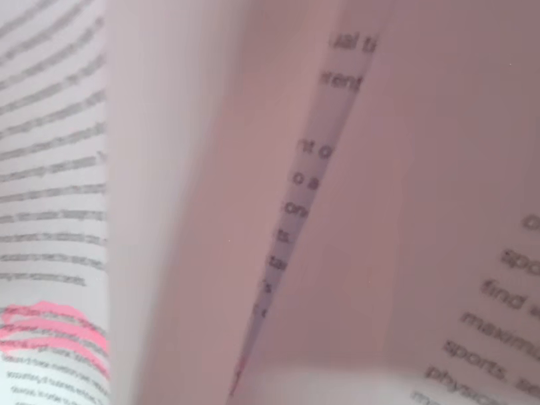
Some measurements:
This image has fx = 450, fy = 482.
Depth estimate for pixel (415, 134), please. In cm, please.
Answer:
9.2 centimeters.
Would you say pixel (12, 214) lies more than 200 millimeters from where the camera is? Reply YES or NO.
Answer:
NO.
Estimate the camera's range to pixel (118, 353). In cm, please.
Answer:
12.6 centimeters.
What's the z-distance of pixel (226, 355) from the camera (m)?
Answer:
0.117 meters.
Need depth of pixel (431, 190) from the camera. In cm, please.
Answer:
9.3 centimeters.
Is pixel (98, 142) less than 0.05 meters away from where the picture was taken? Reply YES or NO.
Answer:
NO.
